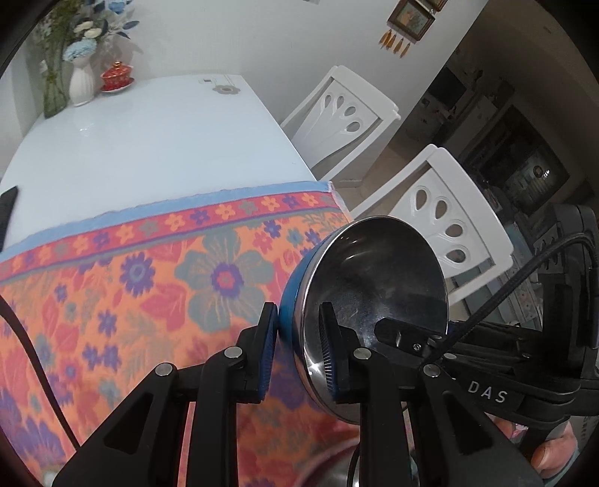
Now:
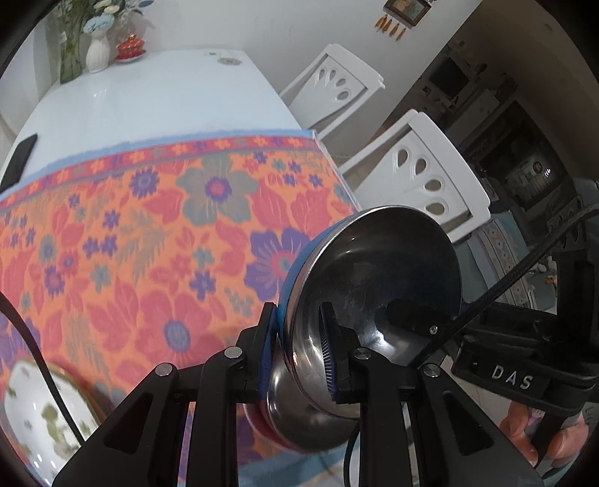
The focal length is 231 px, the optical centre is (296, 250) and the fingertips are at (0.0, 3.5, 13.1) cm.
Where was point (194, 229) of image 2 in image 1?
[205, 337]
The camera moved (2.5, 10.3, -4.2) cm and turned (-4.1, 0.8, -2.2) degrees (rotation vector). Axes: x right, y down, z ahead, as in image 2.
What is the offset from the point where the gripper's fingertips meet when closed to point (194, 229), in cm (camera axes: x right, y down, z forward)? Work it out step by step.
Same point in image 1: (205, 337)
Lens distortion: too large to triangulate
Depth ≈ 27.5 cm
Right of the camera ≈ -13.2 cm
Down from the camera ≈ -2.7 cm
Offset = (right, down, depth) − fingertips = (-13.2, -2.7, 27.5) − (0.0, 3.5, 13.1) = (-13.2, -6.2, 14.4) cm
Between the fingers? no
